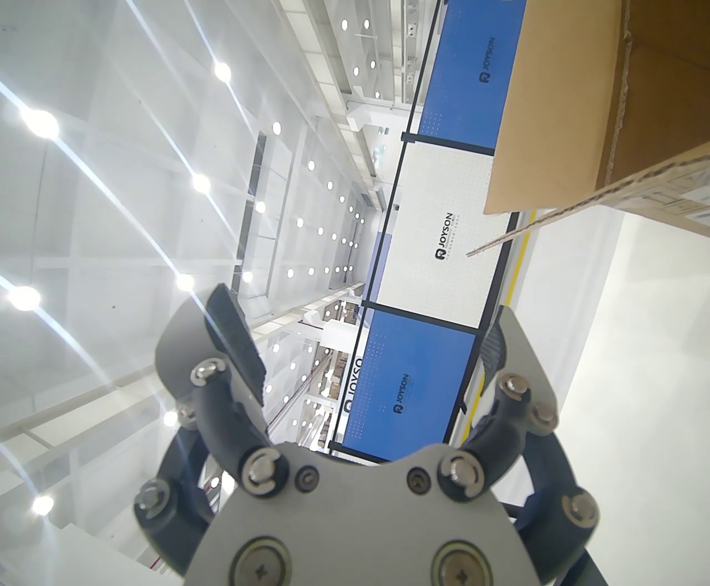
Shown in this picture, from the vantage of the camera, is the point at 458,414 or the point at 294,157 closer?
the point at 458,414

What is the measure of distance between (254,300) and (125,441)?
5.66 meters

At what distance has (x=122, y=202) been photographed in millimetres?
5208

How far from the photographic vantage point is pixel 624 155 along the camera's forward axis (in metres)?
0.21

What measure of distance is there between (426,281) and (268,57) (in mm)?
9225

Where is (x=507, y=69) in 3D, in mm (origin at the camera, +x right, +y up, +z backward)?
(1162, 1812, -2019)

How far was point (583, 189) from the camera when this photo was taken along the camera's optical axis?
0.22 meters

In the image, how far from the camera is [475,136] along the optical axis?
83.54 inches

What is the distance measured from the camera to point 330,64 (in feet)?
28.40

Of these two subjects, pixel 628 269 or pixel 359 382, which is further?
pixel 359 382

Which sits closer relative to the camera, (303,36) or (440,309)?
(440,309)

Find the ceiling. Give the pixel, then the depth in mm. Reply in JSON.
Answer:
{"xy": [137, 166], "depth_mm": 5289}

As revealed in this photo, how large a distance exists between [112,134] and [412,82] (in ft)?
30.99

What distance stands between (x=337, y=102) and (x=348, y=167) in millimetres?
2809

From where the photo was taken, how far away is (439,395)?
238.6cm

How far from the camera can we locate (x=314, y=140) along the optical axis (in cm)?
1065.3

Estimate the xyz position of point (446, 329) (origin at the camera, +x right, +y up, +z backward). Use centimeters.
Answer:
(73.3, -31.4, -231.7)

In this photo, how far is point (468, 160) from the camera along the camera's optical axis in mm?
2153
